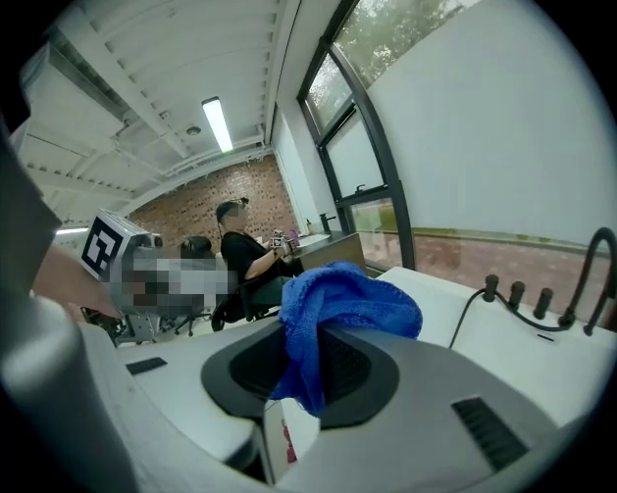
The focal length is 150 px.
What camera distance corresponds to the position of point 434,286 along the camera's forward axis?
44.6 cm

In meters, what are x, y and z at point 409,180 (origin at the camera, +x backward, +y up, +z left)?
(-0.805, 0.430, -0.658)

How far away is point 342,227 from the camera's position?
1.689 meters

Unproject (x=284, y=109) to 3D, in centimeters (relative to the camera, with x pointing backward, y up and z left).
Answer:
(-133.0, 158.3, 27.8)

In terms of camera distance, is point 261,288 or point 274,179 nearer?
point 261,288

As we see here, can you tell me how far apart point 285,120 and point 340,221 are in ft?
4.356

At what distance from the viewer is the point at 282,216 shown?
2.476 m

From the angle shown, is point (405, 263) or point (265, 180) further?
point (265, 180)

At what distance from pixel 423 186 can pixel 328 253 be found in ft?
2.383

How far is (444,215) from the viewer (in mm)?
664

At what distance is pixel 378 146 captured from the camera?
84.4cm

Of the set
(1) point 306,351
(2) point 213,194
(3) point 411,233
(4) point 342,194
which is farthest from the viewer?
(2) point 213,194

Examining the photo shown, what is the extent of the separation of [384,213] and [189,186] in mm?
2944

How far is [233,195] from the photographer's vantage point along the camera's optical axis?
7.444 feet

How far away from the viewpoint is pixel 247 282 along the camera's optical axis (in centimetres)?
88.0

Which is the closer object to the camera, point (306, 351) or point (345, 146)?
point (306, 351)

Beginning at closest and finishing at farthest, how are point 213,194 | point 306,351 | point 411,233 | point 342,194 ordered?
1. point 306,351
2. point 411,233
3. point 342,194
4. point 213,194

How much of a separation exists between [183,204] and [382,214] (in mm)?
2957

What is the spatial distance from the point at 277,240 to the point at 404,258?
95.6 centimetres

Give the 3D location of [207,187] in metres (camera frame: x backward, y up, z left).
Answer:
(-2.146, 1.001, 1.723)

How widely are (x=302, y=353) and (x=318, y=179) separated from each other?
5.454 ft

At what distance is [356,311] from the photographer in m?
0.094

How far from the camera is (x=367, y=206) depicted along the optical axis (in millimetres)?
1328
